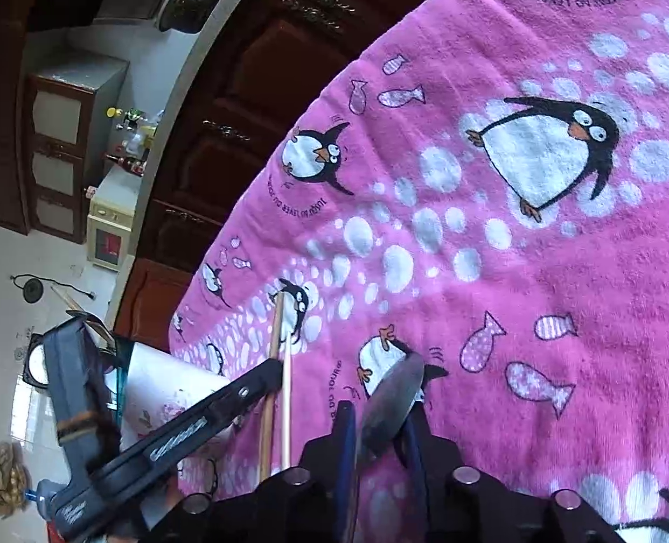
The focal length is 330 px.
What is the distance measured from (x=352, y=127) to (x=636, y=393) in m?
0.171

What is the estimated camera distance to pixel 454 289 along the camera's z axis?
0.401ft

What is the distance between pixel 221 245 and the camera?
0.980 feet

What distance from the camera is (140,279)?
1.263 m

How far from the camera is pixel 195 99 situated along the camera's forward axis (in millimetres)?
751

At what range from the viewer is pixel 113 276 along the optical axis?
165.8 centimetres

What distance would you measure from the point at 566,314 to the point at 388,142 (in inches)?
4.53

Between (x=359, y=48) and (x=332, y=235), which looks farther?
(x=359, y=48)

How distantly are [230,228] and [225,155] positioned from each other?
0.749 metres

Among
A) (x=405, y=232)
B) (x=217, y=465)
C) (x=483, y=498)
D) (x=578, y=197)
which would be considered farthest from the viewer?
(x=217, y=465)

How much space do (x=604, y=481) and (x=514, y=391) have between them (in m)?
0.041

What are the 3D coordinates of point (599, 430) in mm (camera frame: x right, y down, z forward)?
(68, 38, 58)

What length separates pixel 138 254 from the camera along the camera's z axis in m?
1.282

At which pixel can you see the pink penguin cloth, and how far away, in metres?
(640,295), 0.062 metres

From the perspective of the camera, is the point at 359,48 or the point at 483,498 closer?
the point at 483,498

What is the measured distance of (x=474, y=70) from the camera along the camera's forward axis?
115 millimetres

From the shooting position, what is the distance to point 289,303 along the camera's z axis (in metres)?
0.238

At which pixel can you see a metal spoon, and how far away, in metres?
(392, 404), 0.105 metres

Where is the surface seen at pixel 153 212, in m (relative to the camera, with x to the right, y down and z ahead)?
(-0.670, -0.240, 1.091)
